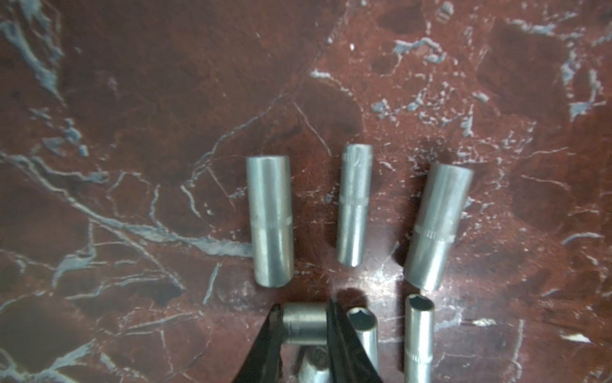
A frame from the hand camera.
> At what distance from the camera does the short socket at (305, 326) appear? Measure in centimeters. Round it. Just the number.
9
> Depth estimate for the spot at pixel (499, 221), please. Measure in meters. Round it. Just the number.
0.10
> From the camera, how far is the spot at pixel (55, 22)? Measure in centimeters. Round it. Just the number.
8
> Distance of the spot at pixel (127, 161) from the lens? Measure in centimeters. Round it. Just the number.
9
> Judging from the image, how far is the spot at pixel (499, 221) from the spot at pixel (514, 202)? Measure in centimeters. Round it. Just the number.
1
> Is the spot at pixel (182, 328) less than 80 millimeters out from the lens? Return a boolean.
False
